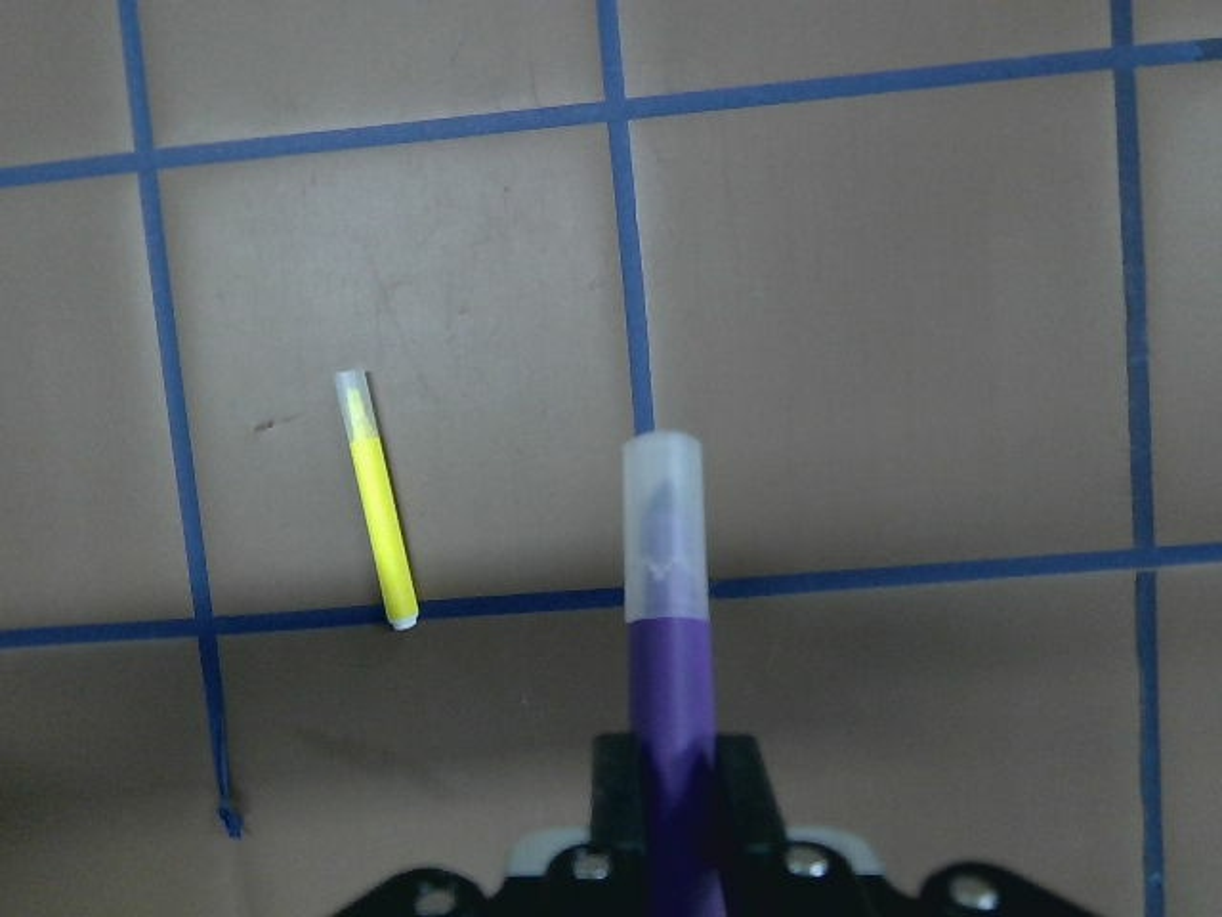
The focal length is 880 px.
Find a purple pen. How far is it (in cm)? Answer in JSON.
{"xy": [663, 482], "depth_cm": 16.5}
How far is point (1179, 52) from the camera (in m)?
0.41
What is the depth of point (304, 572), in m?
0.46
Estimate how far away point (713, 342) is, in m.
0.44
